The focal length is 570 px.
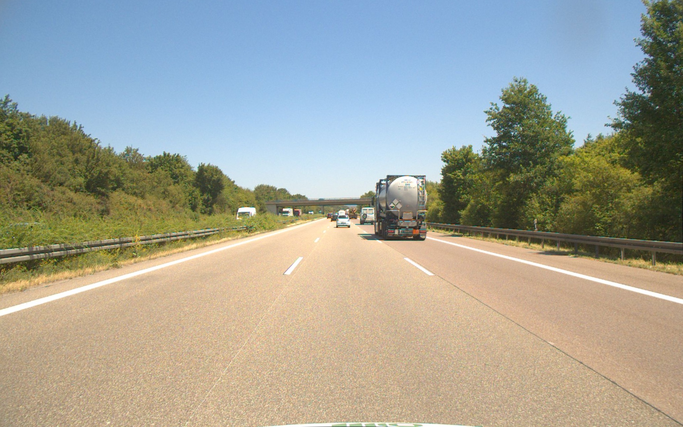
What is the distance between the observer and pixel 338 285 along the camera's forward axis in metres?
12.5

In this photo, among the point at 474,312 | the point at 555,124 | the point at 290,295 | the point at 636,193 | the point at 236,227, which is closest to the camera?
the point at 474,312

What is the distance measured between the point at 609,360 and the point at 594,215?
83.5 ft

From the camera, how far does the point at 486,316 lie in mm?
8746

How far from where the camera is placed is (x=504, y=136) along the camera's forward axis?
43.0m

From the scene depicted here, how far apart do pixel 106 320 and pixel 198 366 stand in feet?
10.5

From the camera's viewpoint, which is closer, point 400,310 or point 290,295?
point 400,310

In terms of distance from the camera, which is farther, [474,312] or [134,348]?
[474,312]

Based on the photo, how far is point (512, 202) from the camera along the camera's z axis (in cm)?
4570

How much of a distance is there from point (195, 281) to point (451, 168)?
52880mm

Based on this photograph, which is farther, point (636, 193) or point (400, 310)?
point (636, 193)

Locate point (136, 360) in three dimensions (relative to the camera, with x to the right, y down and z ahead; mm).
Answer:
(-2195, 1500, 5988)

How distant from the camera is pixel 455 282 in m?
13.1

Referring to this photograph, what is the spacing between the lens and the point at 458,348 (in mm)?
6723

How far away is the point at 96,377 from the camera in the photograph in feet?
17.5

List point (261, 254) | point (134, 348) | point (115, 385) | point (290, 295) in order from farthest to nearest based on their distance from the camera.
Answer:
point (261, 254) > point (290, 295) > point (134, 348) > point (115, 385)

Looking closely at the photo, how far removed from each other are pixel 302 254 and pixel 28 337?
14.8 metres

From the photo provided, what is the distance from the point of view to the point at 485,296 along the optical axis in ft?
35.8

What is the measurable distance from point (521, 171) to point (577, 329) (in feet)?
115

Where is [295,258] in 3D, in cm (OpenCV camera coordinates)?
(-177, 159, 1989)

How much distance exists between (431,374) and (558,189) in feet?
113

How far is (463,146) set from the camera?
64636 mm

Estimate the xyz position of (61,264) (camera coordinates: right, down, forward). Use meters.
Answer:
(-7.86, 1.44, 15.82)
